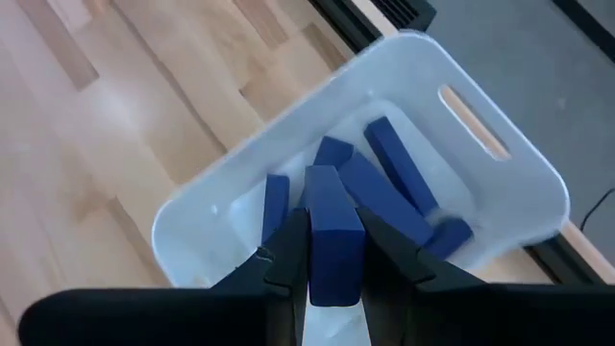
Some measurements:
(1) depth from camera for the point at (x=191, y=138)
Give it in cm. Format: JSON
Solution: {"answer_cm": 25.7}
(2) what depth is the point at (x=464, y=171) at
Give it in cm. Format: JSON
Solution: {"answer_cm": 21.8}
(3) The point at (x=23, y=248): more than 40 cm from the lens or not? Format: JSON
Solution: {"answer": false}
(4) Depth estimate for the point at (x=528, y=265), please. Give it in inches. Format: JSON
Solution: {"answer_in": 9.1}
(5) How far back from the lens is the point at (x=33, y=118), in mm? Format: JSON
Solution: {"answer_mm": 264}
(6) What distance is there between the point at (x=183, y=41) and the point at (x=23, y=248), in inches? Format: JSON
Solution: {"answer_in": 8.4}
